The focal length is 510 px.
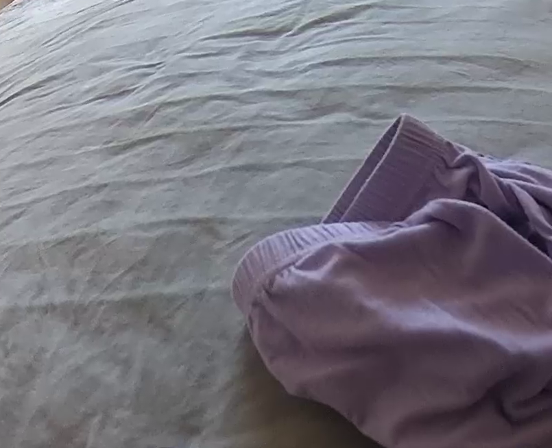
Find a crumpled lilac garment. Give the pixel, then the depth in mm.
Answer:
(464, 322), 157 mm

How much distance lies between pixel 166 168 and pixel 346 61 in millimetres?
198

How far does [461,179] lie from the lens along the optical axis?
0.207m

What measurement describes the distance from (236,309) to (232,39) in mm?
407

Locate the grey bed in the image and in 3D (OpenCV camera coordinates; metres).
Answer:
[217,89], at (-0.056, -0.125, 0.460)

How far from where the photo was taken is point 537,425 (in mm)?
148

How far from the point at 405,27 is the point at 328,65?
12.5cm

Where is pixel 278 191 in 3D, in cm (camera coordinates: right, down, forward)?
(0.1, -2.0, 31.9)

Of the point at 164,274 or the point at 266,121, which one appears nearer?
the point at 164,274

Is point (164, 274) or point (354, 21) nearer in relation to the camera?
point (164, 274)

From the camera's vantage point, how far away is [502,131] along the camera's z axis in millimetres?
336

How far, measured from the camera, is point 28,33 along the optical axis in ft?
3.116

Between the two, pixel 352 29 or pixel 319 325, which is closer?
pixel 319 325

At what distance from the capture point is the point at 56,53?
72.7 centimetres

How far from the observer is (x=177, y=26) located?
0.663 metres

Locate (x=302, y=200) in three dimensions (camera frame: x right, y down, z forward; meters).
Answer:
(0.016, -0.014, 0.308)

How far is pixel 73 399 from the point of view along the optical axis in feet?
0.753

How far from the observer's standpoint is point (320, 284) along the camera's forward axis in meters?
0.183

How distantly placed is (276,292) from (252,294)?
0.048 feet
